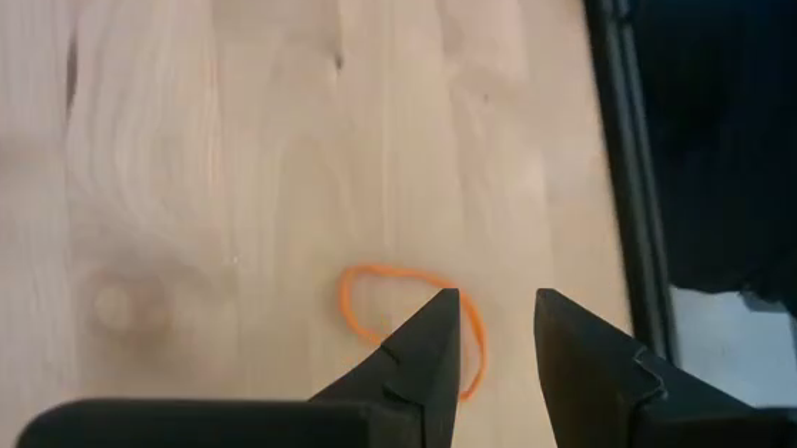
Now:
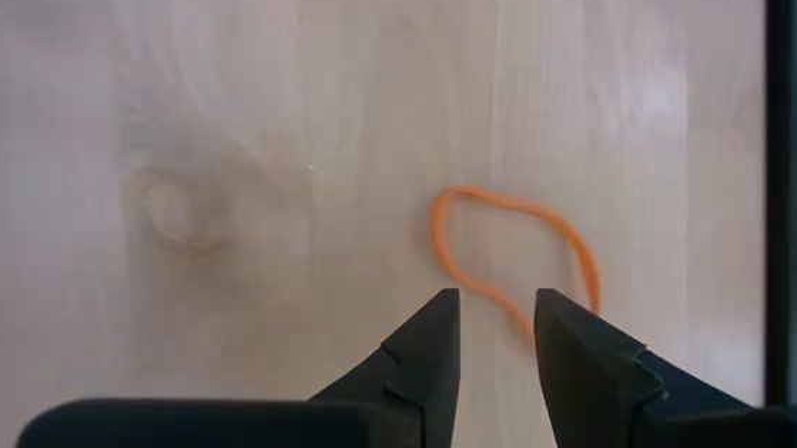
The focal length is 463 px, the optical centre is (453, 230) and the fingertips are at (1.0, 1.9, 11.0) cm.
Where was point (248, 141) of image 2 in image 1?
[182, 244]
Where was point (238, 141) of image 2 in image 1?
[173, 244]
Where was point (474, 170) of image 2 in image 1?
[371, 250]
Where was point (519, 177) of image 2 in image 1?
[410, 252]
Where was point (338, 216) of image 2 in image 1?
[260, 296]
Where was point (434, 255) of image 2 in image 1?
[343, 321]
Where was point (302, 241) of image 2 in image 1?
[230, 320]
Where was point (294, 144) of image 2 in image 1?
[220, 243]
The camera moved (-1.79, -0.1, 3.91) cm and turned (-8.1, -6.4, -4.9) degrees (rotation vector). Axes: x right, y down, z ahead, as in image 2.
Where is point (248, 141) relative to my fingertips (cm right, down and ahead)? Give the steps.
Match in image 1: (182, 244)
Lens distortion: small
Corrected for the turn = (182, 244) rotated by (8.1, 6.4, 4.9) degrees = (248, 159)
Shift in y = 159 - 141 = 18 px
Pixels from centre = 159 - 230 = -71 px
Depth = (focal length * move down - pixels from centre * move ahead) / shift = (463 * (-0.1) - (-71) * 3.91) / 18 = (-46.3 - (-277.61)) / 18 = 231.31 / 18 = 12.9 cm
Right of the camera = (x - centre x) * depth / focal length = (248 - 453) * 12.9 / 463 = -5.7 cm
Down from the camera = (y - centre y) * depth / focal length = (141 - 230) * 12.9 / 463 = -2.5 cm
From the fingertips = (right, down, depth) - fingertips = (-5.7, -2.5, 12.9) - (1.0, 1.9, 11.0) = (-6.7, -4.4, 1.9) cm
Between the fingers? no
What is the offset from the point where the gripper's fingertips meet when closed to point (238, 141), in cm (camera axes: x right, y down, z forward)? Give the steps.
Match in image 1: (173, 244)
Lens distortion: small
Corrected for the turn = (173, 244) rotated by (8.1, 6.4, 4.9) degrees = (240, 159)
Shift in y = 159 - 141 = 18 px
Pixels from centre = 159 - 230 = -71 px
Depth = (focal length * move down - pixels from centre * move ahead) / shift = (463 * (-0.1) - (-71) * 3.91) / 18 = (-46.3 - (-277.61)) / 18 = 231.31 / 18 = 12.9 cm
Right of the camera = (x - centre x) * depth / focal length = (238 - 453) * 12.9 / 463 = -6.0 cm
Down from the camera = (y - centre y) * depth / focal length = (141 - 230) * 12.9 / 463 = -2.5 cm
From the fingertips = (right, down, depth) - fingertips = (-6.0, -2.5, 12.9) - (1.0, 1.9, 11.0) = (-7.0, -4.4, 1.9) cm
Between the fingers? no
